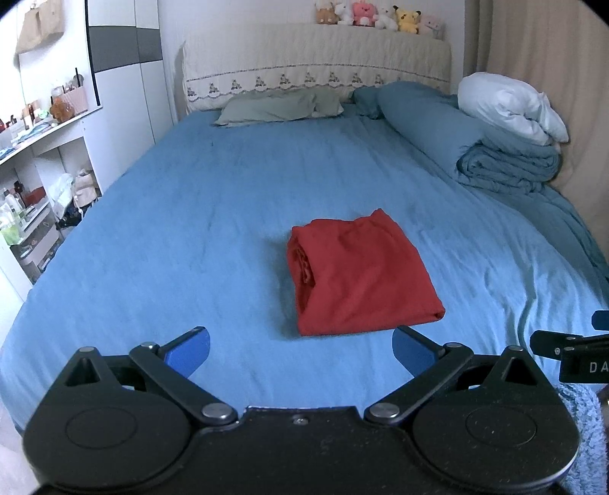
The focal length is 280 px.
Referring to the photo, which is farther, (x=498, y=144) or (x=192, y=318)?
(x=498, y=144)

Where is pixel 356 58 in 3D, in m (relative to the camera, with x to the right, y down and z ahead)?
(0.326, -1.206, 1.445)

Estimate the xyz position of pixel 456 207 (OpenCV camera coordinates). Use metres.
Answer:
(0.405, -0.115, 0.665)

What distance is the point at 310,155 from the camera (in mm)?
935

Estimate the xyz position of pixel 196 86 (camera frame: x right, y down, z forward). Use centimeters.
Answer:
(-70.5, -107.1, 151.1)

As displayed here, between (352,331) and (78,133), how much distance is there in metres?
1.234

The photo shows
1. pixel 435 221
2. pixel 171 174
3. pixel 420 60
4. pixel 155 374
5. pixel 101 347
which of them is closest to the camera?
pixel 155 374

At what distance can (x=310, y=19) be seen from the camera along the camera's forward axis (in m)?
1.367

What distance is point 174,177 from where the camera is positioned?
84.0 centimetres

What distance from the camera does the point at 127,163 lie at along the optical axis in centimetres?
109.7

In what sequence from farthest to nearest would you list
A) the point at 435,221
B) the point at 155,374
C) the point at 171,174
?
1. the point at 171,174
2. the point at 435,221
3. the point at 155,374

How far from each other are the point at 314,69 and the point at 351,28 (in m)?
0.391

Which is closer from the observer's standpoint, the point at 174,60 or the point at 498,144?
the point at 498,144

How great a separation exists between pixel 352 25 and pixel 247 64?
2.414ft

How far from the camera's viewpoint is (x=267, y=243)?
0.553m

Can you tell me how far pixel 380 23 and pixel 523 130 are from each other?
1.330 meters

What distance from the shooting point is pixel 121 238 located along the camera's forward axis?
584mm

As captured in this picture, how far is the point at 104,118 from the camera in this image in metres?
0.911

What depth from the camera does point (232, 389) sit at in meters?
0.319

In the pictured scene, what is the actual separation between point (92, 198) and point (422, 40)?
2.148m

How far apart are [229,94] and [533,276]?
180.2 centimetres

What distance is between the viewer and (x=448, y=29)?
1296 mm
